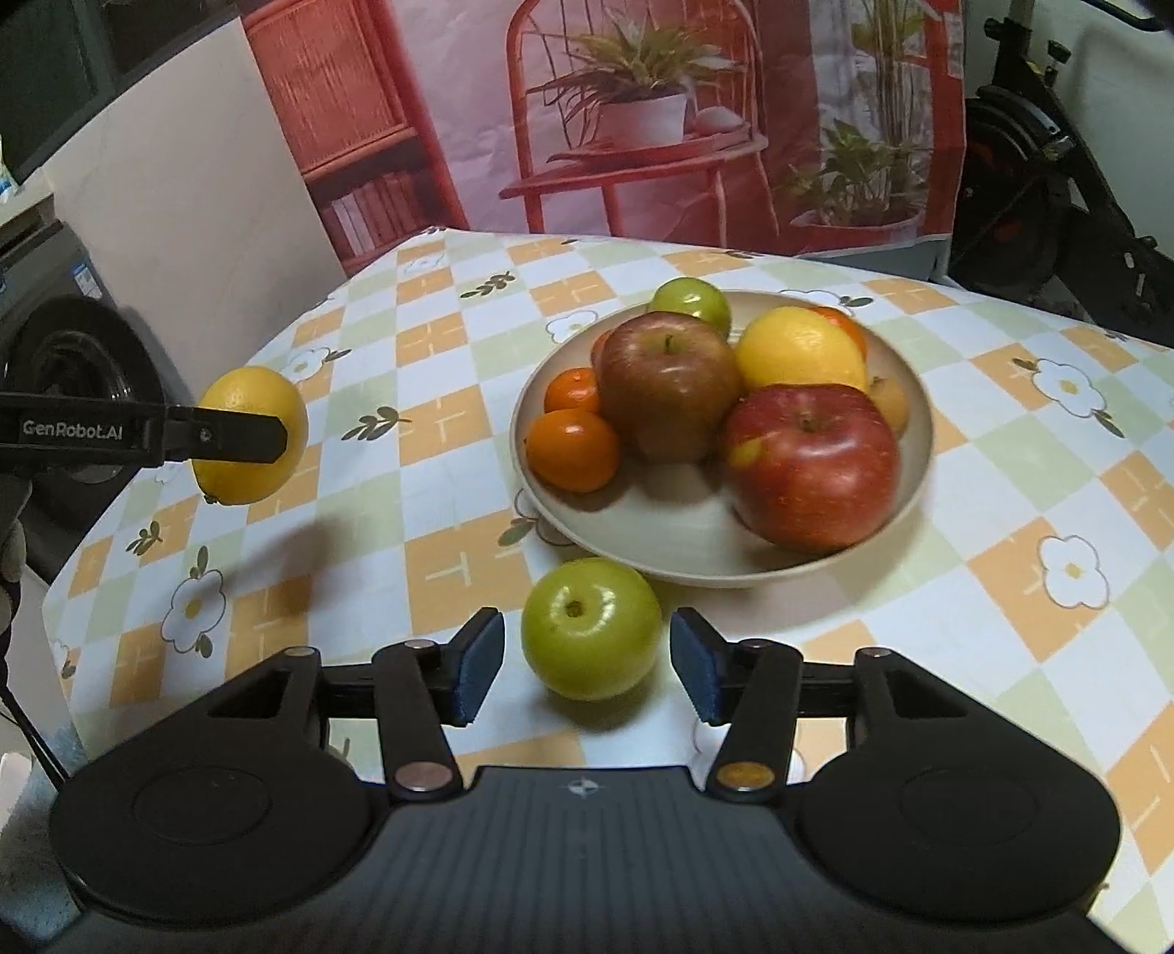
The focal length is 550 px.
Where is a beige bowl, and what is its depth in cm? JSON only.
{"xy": [666, 521], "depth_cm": 22.9}
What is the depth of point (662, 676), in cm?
18.6
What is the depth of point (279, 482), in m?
0.209
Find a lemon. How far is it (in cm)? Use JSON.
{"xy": [250, 389], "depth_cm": 19.6}
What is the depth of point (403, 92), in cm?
60.2
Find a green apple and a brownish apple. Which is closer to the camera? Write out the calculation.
Green apple: at (593, 627), depth ~ 16.2 cm
Brownish apple: at (670, 382), depth ~ 21.0 cm
Depths: 16.2 < 21.0
Answer: green apple
